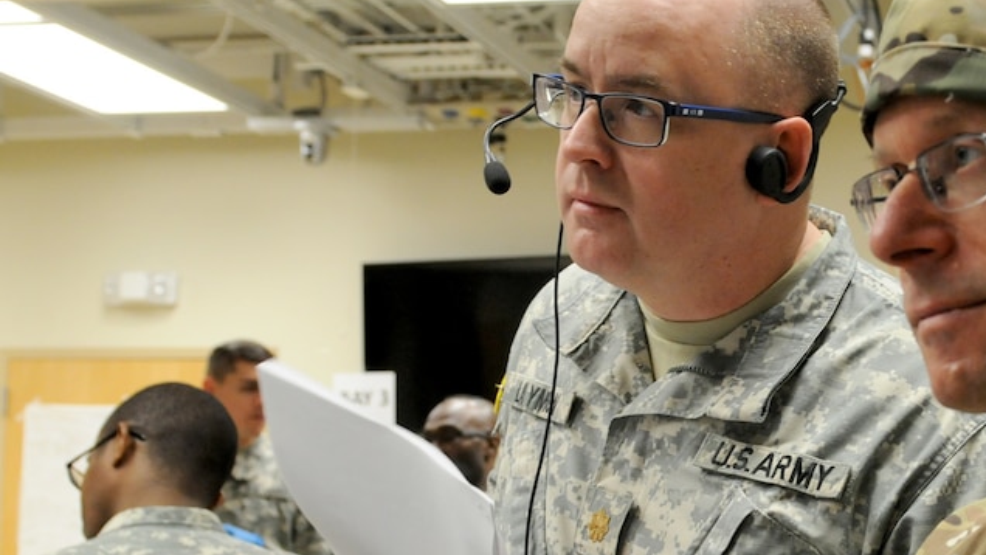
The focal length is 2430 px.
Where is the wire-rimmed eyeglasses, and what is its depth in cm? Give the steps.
Position in the image: (625, 110)
Endpoints: (534, 99), (786, 117)
Size in pixels = sqrt((786 - 534)**2 + (117 - 99)**2) = 253 px
Physical size ~ 18.1 cm
Distance from the camera = focal length * physical size / size in pixels = 2430 * 18.1 / 253 = 173.8 cm
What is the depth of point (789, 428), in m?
1.75
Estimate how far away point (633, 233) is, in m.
1.75
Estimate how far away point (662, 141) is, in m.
1.73
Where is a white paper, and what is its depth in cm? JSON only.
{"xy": [383, 496], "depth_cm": 152.2}
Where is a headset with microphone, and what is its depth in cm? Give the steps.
Position in the image: (754, 169)
Endpoints: (487, 158), (819, 155)
Size in pixels = sqrt((819 - 487)**2 + (158 - 155)**2) = 332 px
Physical size ~ 23.9 cm
Distance from the camera = focal length * physical size / size in pixels = 2430 * 23.9 / 332 = 174.9 cm
